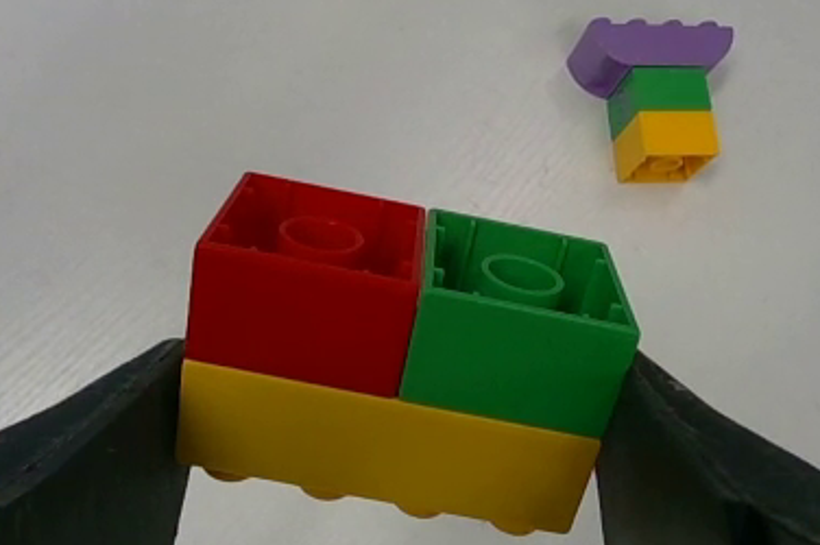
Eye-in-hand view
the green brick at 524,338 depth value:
11.8 centimeters.
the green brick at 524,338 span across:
3.1 centimeters.
